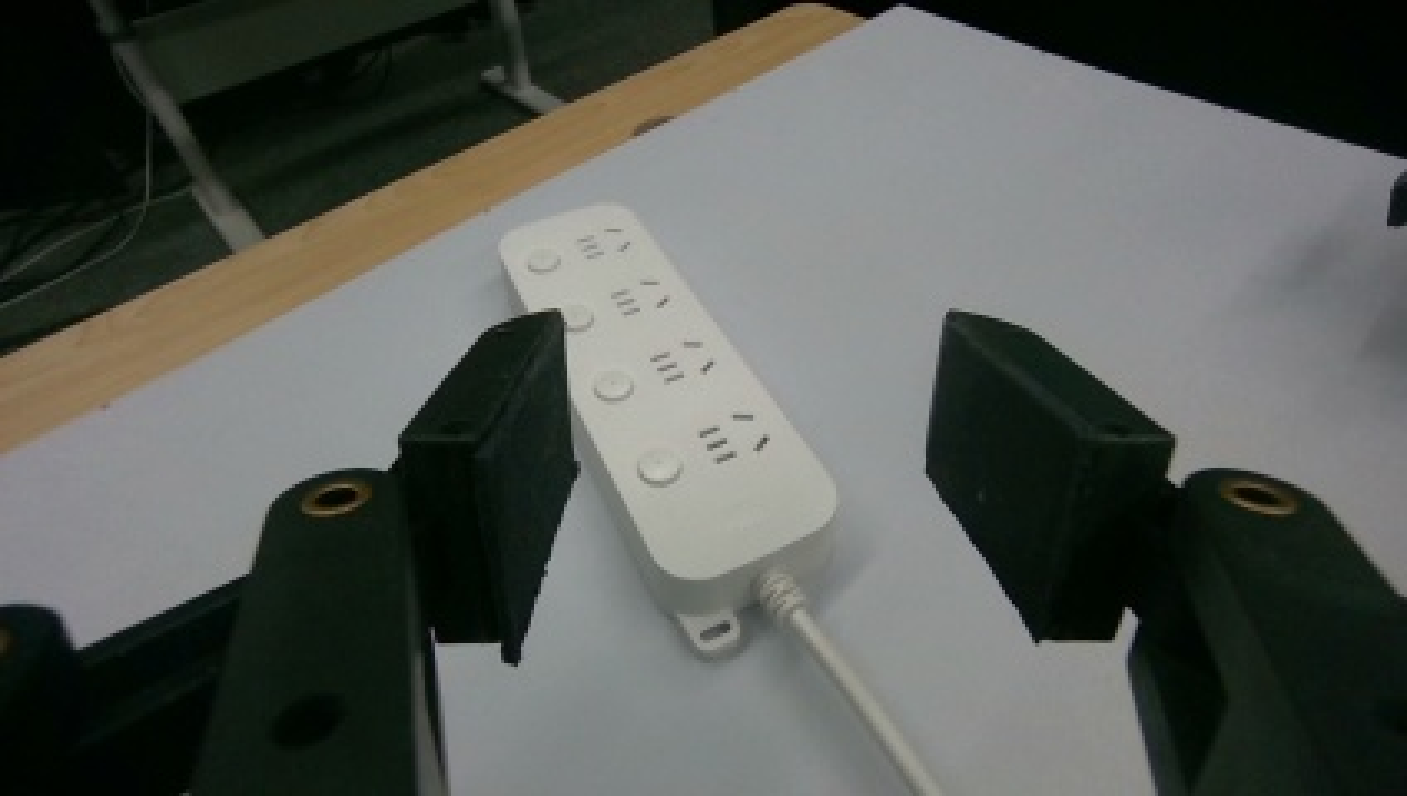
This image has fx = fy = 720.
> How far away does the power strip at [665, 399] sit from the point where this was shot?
27.1 centimetres
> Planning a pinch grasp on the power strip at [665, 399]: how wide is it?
6.8 centimetres
